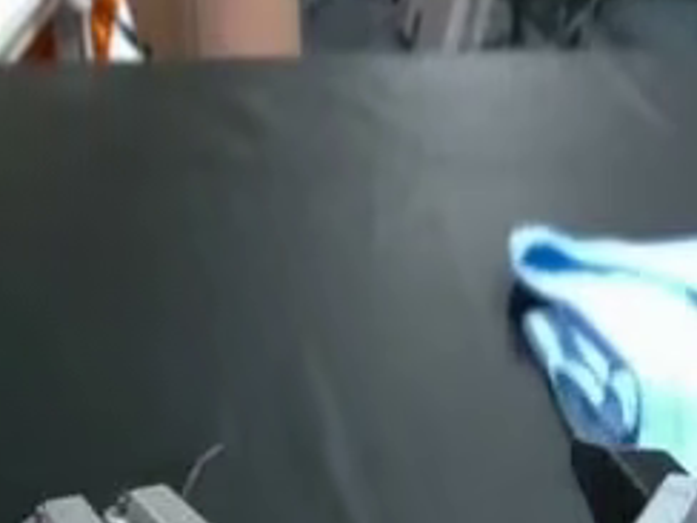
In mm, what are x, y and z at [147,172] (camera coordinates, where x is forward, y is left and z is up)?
(554, 118, 52)

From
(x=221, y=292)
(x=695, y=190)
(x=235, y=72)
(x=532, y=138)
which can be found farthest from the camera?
(x=235, y=72)

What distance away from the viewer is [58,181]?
0.55 meters

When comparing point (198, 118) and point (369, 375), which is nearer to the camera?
point (369, 375)

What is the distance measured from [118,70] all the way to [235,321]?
0.34 m

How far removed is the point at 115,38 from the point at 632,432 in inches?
43.69

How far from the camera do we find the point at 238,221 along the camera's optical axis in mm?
504

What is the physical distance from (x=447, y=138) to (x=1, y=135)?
0.28 m

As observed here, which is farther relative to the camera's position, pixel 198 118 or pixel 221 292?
pixel 198 118

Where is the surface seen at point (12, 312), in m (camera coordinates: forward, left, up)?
(0.437, 0.155, -0.023)

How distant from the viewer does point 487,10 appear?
8.575ft

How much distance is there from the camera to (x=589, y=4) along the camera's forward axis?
232.4 centimetres

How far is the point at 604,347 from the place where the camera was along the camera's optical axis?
0.36 m

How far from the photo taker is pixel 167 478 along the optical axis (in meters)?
0.35

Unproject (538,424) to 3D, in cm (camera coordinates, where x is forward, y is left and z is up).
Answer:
(36.8, -7.5, -6.4)

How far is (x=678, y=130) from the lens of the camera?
1.963 feet

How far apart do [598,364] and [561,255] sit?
7.4cm

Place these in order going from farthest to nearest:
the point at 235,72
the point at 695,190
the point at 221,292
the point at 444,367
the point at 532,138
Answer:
the point at 235,72 → the point at 532,138 → the point at 695,190 → the point at 221,292 → the point at 444,367

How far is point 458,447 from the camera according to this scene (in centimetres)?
35.8

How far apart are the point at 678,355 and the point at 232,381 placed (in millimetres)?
177

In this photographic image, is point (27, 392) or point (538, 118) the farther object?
point (538, 118)

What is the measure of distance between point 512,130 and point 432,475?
0.31 m

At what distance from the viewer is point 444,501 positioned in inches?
13.22
